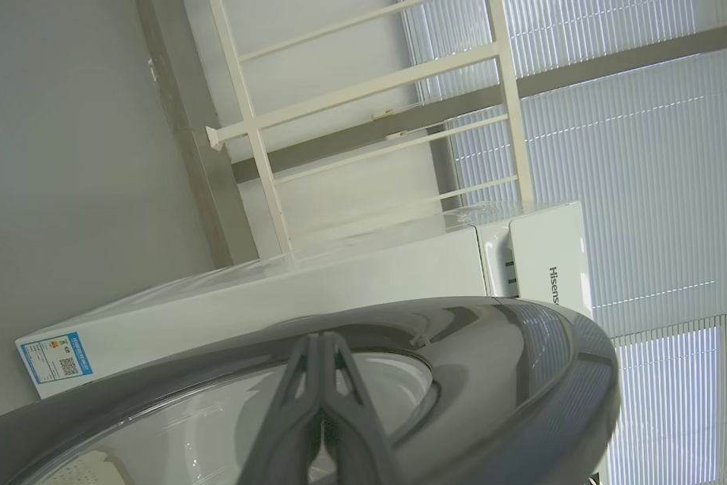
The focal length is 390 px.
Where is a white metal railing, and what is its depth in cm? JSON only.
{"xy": [495, 50], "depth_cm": 92.5}
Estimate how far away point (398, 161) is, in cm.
111.3
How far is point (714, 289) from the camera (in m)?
1.17
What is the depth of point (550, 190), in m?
1.15
